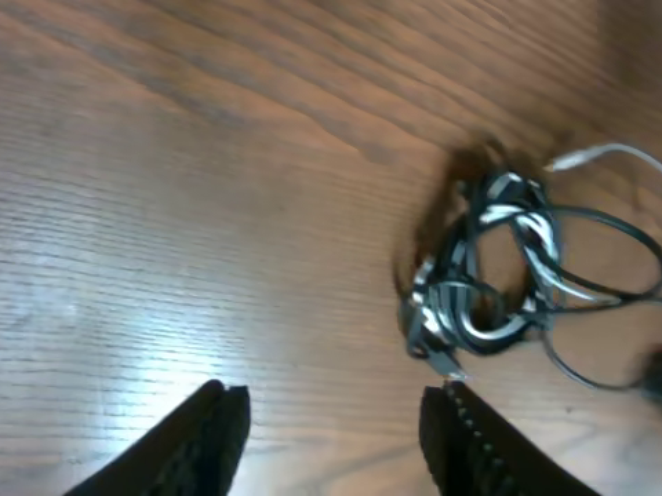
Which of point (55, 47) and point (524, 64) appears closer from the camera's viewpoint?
point (55, 47)

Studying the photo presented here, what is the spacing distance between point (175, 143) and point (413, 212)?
5.28 inches

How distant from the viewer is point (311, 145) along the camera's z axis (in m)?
0.228

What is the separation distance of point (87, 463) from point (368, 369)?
0.165 metres

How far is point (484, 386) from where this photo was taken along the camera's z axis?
12.97 inches

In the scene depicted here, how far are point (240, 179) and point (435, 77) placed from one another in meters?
0.118

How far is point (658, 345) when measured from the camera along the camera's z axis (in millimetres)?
397

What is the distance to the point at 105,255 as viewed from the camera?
0.209 metres

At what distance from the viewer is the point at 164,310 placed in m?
0.226

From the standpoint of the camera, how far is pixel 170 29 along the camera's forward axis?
19.1 centimetres

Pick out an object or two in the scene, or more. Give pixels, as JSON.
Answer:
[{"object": "cables", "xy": [494, 270]}]

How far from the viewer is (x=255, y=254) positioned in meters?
0.235

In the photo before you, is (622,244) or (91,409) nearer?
(91,409)

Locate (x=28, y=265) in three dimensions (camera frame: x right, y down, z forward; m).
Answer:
(-0.134, 0.008, 0.198)

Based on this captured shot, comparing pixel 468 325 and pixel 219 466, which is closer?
pixel 219 466

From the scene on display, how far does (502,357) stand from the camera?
0.327 meters

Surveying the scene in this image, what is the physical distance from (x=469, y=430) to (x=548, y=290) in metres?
0.260

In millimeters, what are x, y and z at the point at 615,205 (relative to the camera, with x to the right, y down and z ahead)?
(207, -31, 321)
